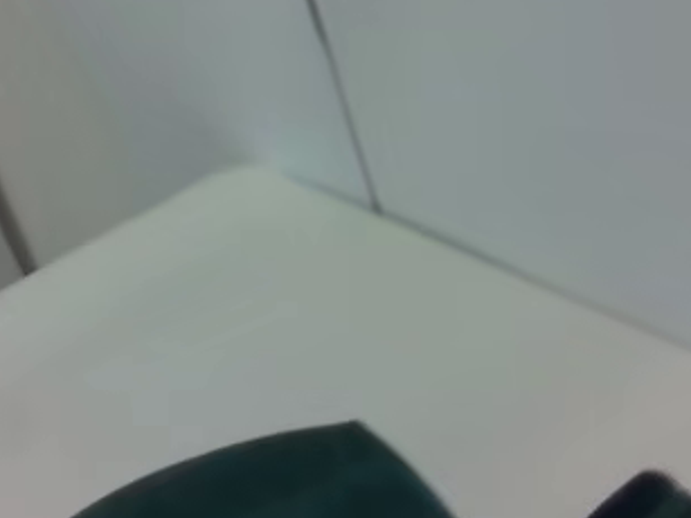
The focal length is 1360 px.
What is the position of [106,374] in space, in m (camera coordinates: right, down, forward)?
(-0.125, 0.061, 0.715)

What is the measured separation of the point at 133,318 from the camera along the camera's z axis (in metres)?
0.76

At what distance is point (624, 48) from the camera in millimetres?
482

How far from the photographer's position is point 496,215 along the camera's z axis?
0.63m

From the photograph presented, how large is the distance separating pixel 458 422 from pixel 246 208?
11.48 inches

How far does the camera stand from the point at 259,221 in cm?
81.0

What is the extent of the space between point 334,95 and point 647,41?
0.851ft

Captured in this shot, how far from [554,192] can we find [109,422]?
9.89 inches

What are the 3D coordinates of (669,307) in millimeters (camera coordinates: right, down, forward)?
(130, 19, 556)

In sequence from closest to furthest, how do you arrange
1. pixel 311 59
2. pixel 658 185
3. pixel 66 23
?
pixel 658 185
pixel 311 59
pixel 66 23

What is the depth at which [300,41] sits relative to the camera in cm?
68.9

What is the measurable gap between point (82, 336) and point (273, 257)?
116 millimetres

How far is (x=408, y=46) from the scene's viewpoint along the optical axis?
603 millimetres

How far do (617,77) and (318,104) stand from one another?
9.82 inches

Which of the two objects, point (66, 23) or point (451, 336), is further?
point (66, 23)

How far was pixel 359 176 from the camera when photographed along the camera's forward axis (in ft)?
2.47

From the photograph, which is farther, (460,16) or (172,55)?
(172,55)

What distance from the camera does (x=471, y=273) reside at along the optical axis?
67.2 cm

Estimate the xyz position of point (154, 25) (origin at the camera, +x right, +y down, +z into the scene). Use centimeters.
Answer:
(-11.8, -14.4, 83.4)

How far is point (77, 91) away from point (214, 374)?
1.307ft

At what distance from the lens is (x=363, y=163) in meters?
0.73

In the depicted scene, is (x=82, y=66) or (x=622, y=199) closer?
(x=622, y=199)

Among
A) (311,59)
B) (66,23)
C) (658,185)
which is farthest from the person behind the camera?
(66,23)
